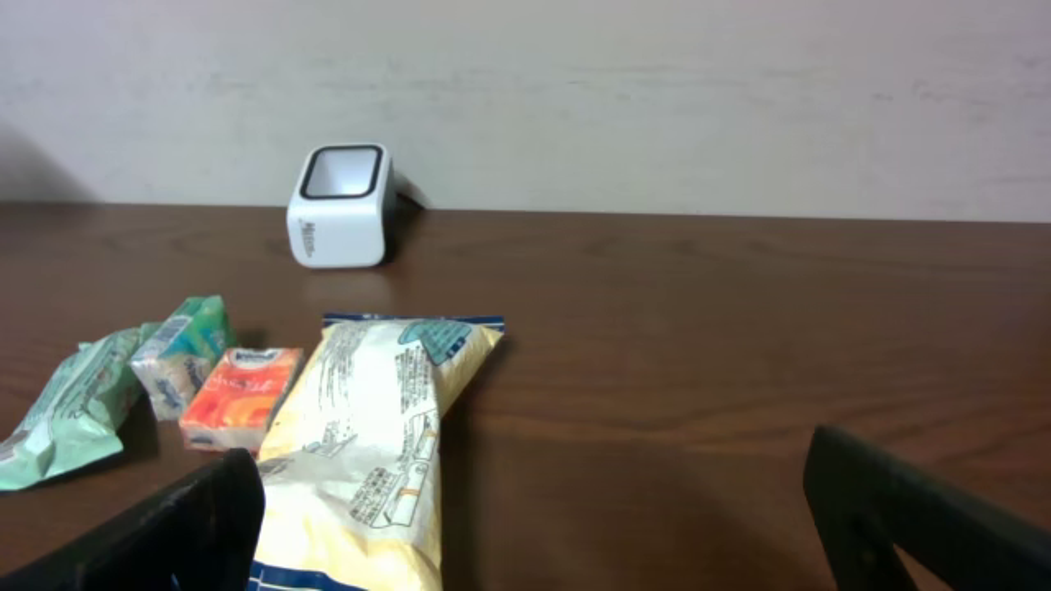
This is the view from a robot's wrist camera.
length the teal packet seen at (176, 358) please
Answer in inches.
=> ~2.8 in.
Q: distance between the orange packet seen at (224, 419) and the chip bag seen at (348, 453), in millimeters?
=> ~94 mm.
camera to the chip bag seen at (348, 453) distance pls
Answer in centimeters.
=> ~26.2 cm.
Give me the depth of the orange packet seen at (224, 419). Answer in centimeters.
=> ~30.2 cm.
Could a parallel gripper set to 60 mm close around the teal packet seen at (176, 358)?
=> Yes.
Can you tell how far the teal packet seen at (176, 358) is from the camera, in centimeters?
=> ~32.3 cm.
